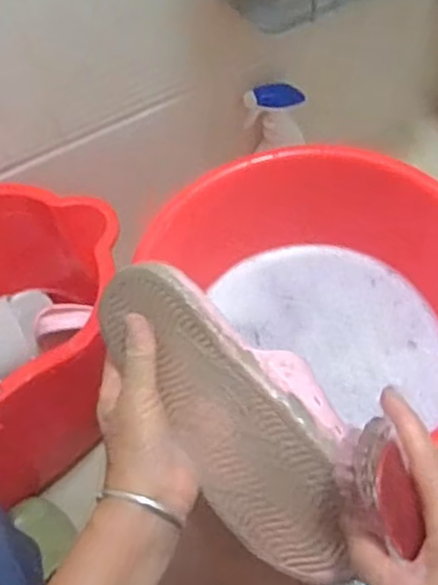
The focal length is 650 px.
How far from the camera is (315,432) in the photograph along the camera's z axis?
15.14 inches

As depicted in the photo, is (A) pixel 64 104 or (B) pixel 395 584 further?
(A) pixel 64 104

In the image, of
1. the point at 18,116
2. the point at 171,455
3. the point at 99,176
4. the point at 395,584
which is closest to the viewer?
the point at 395,584

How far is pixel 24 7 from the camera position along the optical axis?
2.219ft

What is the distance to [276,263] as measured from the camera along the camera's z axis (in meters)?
0.800

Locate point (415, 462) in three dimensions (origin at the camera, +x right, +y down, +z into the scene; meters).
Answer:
(0.105, 0.090, 0.349)

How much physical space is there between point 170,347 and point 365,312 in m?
0.386

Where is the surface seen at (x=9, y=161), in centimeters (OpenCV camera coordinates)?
(-26.0, -16.4, 80.7)

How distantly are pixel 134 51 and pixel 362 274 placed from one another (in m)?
0.389

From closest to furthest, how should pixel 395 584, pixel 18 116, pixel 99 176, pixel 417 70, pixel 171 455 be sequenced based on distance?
1. pixel 395 584
2. pixel 171 455
3. pixel 18 116
4. pixel 99 176
5. pixel 417 70

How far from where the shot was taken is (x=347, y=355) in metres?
0.719

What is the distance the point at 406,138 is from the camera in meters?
1.153

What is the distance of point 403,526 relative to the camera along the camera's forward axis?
34.0 centimetres

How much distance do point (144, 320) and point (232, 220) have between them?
12.95 inches

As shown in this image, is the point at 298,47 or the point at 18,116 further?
the point at 298,47

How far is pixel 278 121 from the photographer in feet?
3.087

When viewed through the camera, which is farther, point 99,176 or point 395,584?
point 99,176

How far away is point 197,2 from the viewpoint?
75.5 centimetres

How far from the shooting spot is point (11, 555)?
1.412 ft

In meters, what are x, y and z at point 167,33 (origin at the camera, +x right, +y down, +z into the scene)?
(-0.063, -0.317, 0.772)

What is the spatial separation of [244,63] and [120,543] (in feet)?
2.141

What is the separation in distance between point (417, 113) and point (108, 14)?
0.626 meters

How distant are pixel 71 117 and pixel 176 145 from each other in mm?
146
